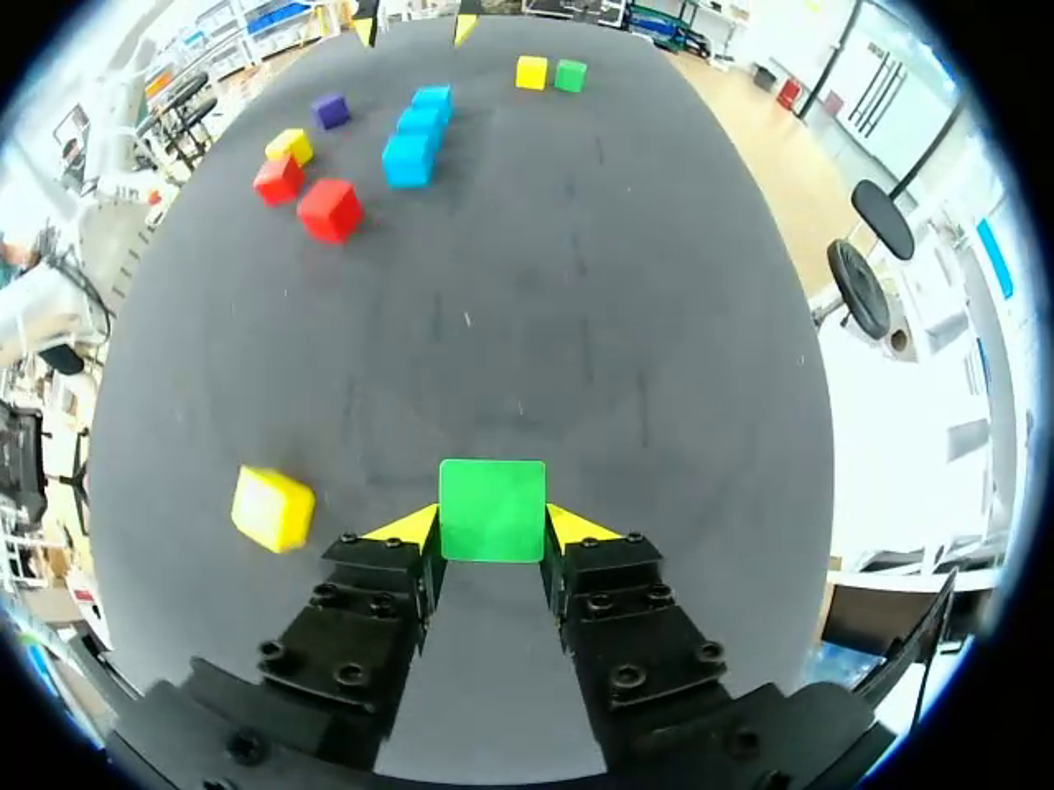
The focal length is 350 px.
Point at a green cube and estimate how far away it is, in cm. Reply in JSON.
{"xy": [491, 501], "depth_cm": 8.6}
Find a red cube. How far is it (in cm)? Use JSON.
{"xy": [331, 213], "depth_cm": 18.0}
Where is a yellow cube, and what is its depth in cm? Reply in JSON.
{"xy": [272, 509], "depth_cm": 12.9}
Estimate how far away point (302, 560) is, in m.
0.149
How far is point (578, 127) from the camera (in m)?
0.250
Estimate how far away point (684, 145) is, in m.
0.254
